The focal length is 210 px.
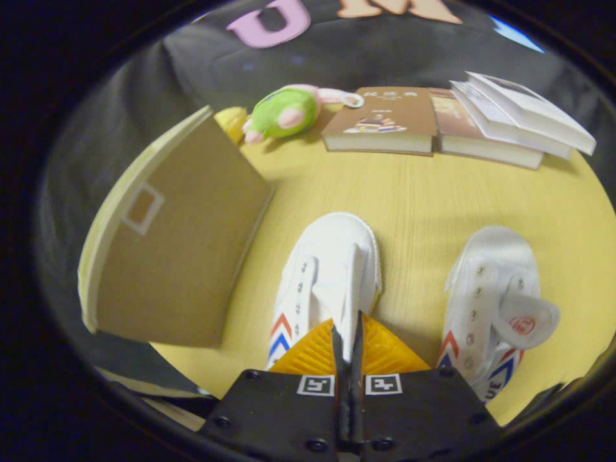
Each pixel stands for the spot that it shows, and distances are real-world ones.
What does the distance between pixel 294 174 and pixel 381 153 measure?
0.459ft

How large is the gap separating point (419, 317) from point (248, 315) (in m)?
0.20

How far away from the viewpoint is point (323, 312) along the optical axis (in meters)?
0.14

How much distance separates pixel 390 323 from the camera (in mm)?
168

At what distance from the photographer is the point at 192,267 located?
7.83 inches

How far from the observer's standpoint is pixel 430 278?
0.17 metres

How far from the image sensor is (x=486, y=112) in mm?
169

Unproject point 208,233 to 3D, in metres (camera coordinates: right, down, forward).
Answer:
(-0.113, 0.002, 0.220)

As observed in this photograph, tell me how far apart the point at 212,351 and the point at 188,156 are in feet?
0.91

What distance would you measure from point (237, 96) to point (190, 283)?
35.65 inches

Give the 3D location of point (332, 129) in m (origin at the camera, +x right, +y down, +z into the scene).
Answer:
(0.030, -0.187, 0.300)

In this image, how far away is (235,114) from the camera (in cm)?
46.9

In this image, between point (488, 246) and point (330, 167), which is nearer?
point (488, 246)

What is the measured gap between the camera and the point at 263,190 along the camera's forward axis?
0.993ft

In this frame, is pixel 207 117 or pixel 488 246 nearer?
pixel 488 246

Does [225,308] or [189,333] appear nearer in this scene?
[189,333]

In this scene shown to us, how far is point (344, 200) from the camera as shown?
0.855 feet
